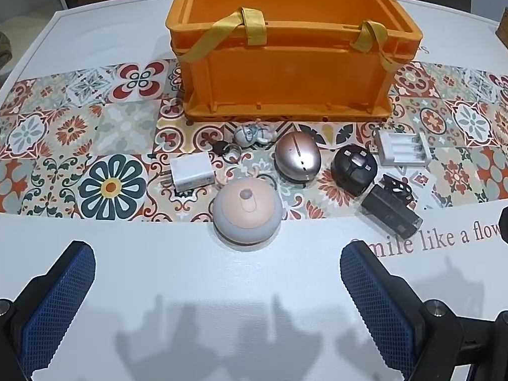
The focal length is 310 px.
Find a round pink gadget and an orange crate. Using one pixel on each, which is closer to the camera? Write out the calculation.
Round pink gadget: at (246, 212), depth ≈ 30.0 cm
Orange crate: at (287, 68), depth ≈ 34.0 cm
Compare the depths: 30.0 < 34.0
Closer to the camera: round pink gadget
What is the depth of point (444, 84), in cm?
43.4
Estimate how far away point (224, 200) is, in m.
0.312
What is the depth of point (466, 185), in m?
0.321
